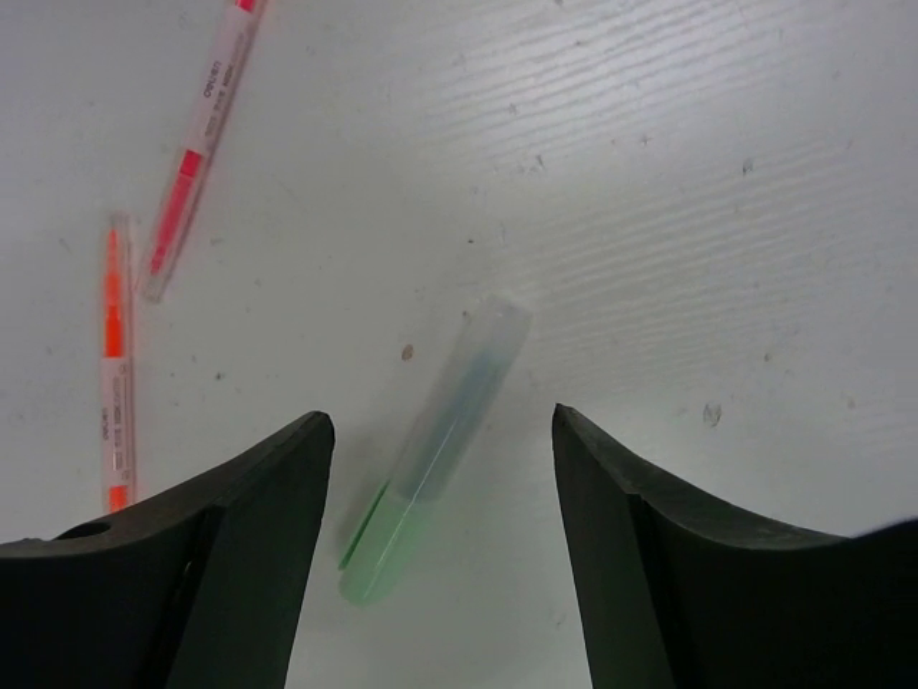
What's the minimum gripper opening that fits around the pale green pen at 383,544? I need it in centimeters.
around 2 centimeters
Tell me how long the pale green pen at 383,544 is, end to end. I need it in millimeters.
around 130 millimeters
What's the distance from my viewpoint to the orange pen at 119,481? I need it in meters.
around 0.22 meters
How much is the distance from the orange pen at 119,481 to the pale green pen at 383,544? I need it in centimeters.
around 11 centimeters
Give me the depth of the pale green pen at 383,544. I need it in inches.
around 8 inches
